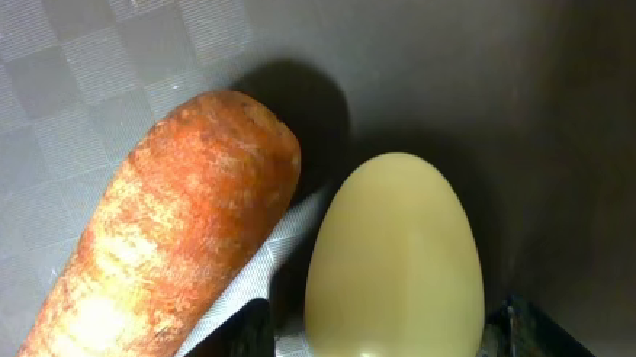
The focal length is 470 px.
Input: How far left or right of the fingertips is the pale yellow spoon?
Output: For the fingers to line up with the pale yellow spoon, the hand should shift 3 millimetres to the right.
Input: Do we move right or left to line up with the carrot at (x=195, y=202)?
Output: Relative to the end effector, the carrot falls on the left.
Input: Compute the depth of the pale yellow spoon in camera coordinates.
Output: The range from the camera to the pale yellow spoon is 86 millimetres.
